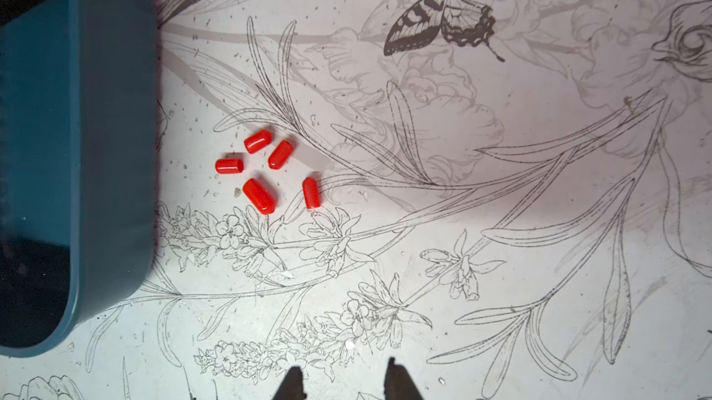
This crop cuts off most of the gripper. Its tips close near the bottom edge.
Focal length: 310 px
Determine whether the teal storage box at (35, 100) is within 500 millimeters of the end-effector fingertips.
yes
